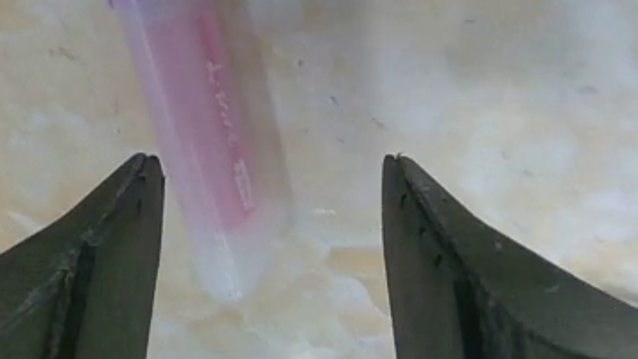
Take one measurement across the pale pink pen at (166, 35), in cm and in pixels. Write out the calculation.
True size ≈ 2.0 cm
Endpoints: (129, 46), (217, 21)
Apparent size = sqrt((217 - 129)^2 + (46 - 21)^2) = 91 px
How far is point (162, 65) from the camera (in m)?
0.16
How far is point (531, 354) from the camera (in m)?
0.06
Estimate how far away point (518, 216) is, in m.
0.18
